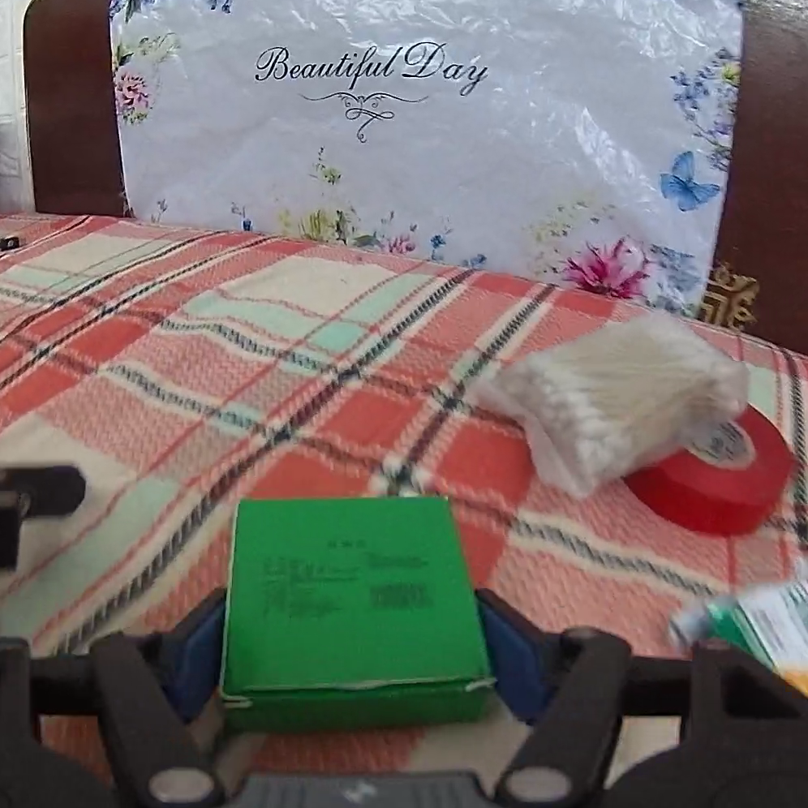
Is the box seen at (350, 600) slimmer than 10 cm?
Answer:
Yes
To bring the red roll to the box seen at (350, 600), should the robot move it toward the left or the right side of the image?
Answer:
Left
When the box seen at (350, 600) is the comparison point, does the red roll sit farther from the camera or closer to it?
Answer:
Farther
